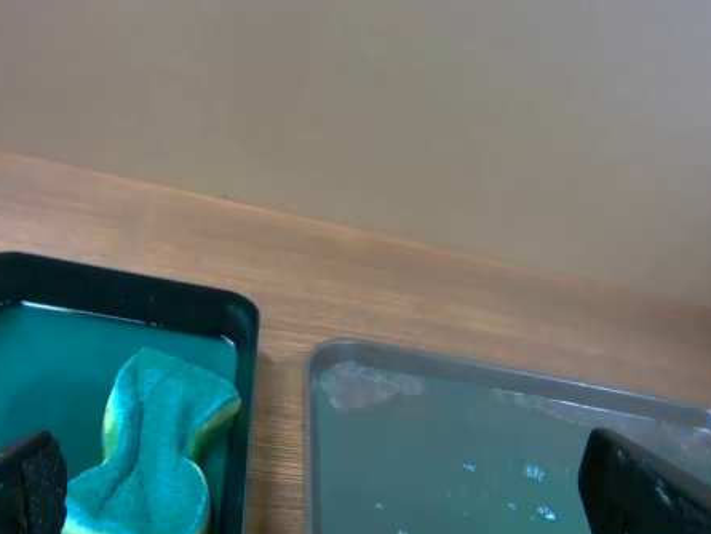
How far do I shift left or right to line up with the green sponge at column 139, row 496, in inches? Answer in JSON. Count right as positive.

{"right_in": -3.2}

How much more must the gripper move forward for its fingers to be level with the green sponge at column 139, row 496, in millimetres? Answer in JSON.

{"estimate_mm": 93}

